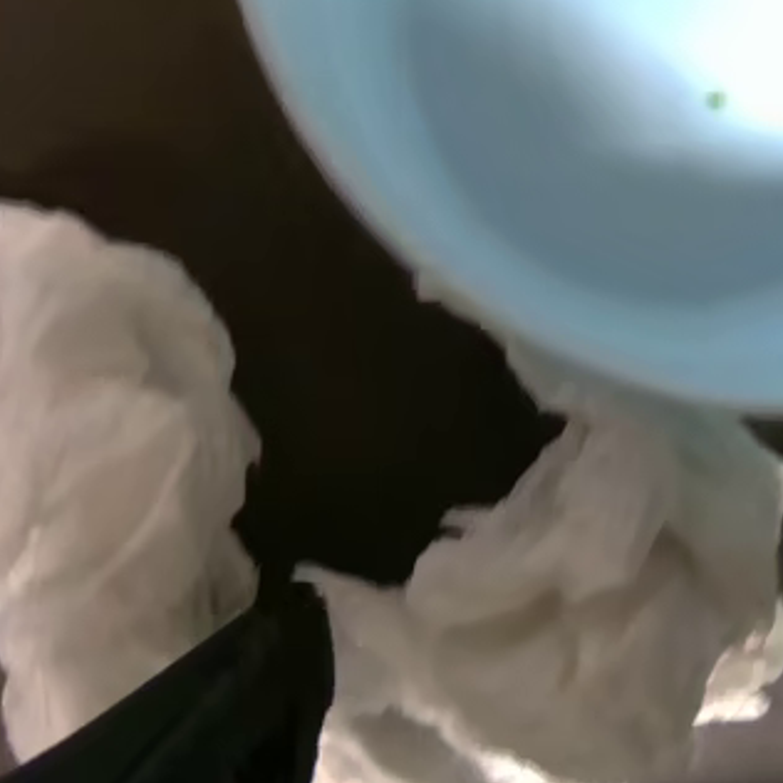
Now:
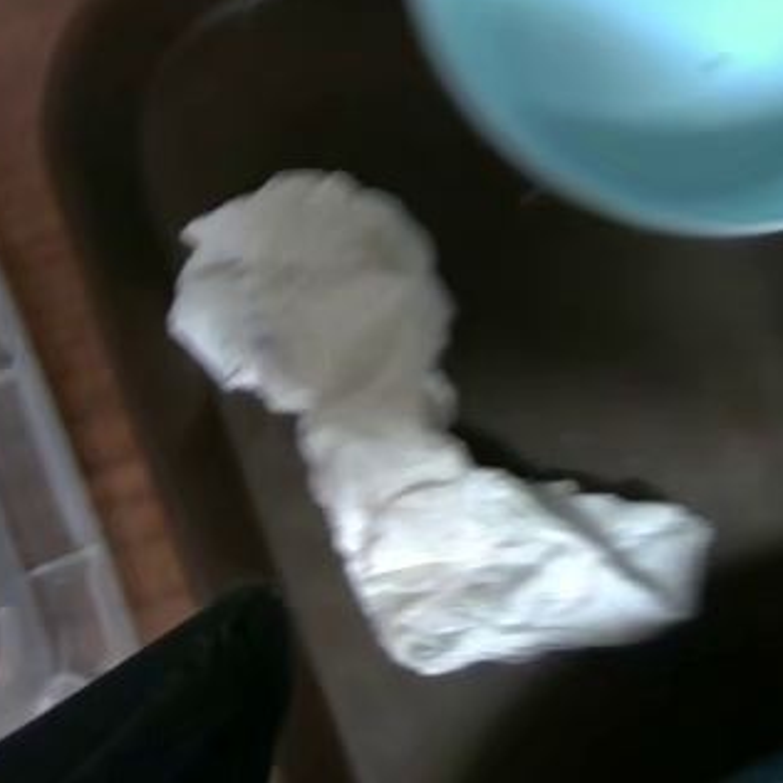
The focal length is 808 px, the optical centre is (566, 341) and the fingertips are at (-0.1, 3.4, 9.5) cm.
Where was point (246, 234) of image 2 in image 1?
out of view
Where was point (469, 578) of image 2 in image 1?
out of view
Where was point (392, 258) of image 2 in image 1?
[158, 360]
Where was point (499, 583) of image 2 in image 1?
out of view
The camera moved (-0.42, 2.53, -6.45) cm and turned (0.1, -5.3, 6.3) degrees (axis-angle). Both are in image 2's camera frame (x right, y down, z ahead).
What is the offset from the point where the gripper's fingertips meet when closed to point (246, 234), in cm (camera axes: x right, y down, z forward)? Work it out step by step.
Match in image 1: out of view, so can't triangulate
Depth by eye ≈ 17.0 cm
Right of the camera = (x - centre x) * depth / focal length = (246 - 566) * 17.0 / 808 = -6.7 cm
Down from the camera = (y - centre y) * depth / focal length = (234 - 341) * 17.0 / 808 = -2.3 cm
From the fingertips = (right, down, depth) - fingertips = (-6.7, -2.3, 17.0) - (-0.1, 3.4, 9.5) = (-6.6, -5.7, 7.5) cm
Would the fingertips close on that exact spot? no
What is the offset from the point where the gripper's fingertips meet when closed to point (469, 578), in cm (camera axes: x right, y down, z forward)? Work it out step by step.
Match in image 1: out of view, so can't triangulate
Depth by eye ≈ 17.0 cm
Right of the camera = (x - centre x) * depth / focal length = (469 - 566) * 17.0 / 808 = -2.0 cm
Down from the camera = (y - centre y) * depth / focal length = (578 - 341) * 17.0 / 808 = 5.0 cm
From the fingertips = (right, down, depth) - fingertips = (-2.0, 5.0, 17.0) - (-0.1, 3.4, 9.5) = (-1.9, 1.6, 7.5) cm
Would the fingertips close on that exact spot? no
